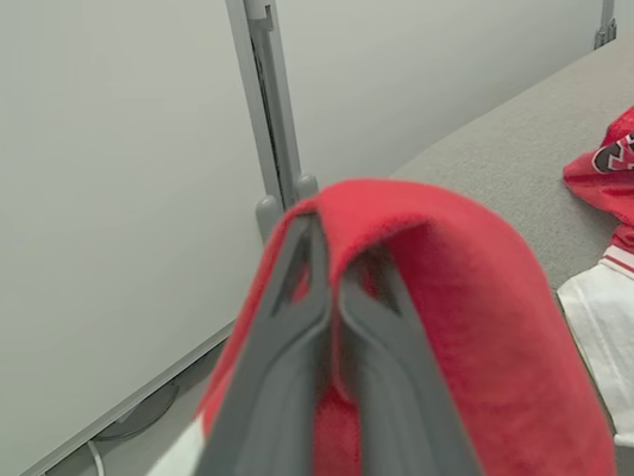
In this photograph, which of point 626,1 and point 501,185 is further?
point 626,1

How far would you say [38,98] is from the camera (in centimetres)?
59.2

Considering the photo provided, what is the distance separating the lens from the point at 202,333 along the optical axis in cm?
85.9

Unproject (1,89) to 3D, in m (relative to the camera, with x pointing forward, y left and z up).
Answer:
(0.567, 0.306, 0.145)

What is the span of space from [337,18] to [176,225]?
0.376 meters

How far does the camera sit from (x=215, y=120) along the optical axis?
75.0cm

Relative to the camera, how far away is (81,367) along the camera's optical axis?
73.6cm

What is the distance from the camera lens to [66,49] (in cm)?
59.3

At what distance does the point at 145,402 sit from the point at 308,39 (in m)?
0.575

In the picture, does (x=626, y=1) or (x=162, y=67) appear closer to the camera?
(x=162, y=67)

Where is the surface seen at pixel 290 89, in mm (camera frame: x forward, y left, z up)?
(816, 36, 212)

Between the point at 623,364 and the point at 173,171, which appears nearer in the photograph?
the point at 623,364

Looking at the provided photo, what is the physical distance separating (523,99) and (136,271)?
0.550 metres

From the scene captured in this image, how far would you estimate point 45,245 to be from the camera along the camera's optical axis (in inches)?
25.62

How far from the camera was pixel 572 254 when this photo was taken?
462mm

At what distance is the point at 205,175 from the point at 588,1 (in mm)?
1112

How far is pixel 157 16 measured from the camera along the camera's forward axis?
64.7 cm

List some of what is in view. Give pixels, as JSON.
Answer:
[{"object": "red cloth", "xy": [504, 371]}]
